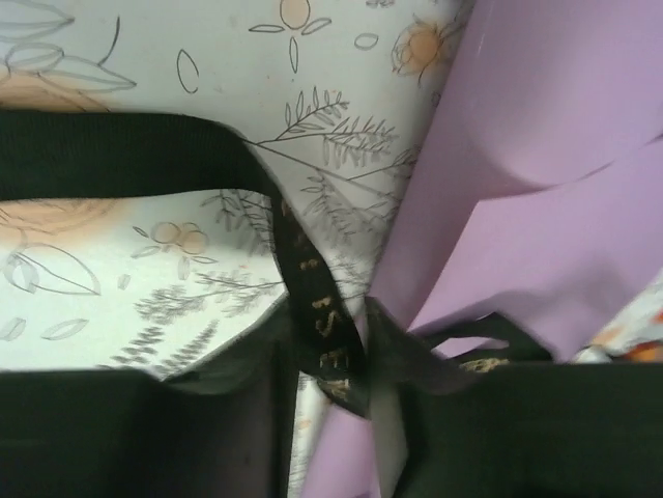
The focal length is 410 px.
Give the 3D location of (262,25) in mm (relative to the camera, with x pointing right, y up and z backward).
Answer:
(-17, 60, -108)

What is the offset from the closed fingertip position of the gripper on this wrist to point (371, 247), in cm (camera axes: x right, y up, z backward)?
(1.9, 2.0, -3.4)

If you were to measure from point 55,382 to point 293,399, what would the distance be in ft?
0.30

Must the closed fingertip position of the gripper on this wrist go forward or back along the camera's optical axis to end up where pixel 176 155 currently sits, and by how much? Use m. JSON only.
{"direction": "back", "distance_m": 0.034}

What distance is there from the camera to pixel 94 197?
11.2 cm

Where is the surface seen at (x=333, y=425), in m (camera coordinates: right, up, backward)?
(0.003, -0.111, -0.256)

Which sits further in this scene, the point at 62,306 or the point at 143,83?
the point at 62,306

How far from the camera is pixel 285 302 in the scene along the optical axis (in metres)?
0.14

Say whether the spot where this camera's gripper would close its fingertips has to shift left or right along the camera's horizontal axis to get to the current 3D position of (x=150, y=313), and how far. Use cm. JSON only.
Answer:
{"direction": "left", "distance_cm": 6.5}

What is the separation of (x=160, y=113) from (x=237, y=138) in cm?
2.3

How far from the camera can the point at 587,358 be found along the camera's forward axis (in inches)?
20.46

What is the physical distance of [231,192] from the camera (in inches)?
5.22

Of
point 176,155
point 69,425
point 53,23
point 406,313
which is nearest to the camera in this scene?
point 69,425

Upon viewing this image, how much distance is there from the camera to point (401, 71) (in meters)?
0.14

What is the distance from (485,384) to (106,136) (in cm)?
10.8

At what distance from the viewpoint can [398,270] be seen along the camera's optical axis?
0.18 m

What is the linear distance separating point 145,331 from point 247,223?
2.17 inches

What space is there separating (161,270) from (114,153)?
0.143ft

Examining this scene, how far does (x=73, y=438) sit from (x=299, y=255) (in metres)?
0.10

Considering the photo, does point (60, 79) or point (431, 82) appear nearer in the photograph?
point (60, 79)

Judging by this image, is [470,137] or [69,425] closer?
[69,425]

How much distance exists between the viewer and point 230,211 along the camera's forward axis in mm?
137

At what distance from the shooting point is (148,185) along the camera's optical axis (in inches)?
4.62

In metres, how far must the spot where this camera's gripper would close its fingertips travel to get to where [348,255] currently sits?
0.03

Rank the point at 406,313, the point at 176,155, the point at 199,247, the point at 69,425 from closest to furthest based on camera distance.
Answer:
1. the point at 69,425
2. the point at 176,155
3. the point at 199,247
4. the point at 406,313

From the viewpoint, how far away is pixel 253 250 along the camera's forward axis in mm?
151

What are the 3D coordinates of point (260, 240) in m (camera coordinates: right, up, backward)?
(-0.025, 0.004, -0.150)
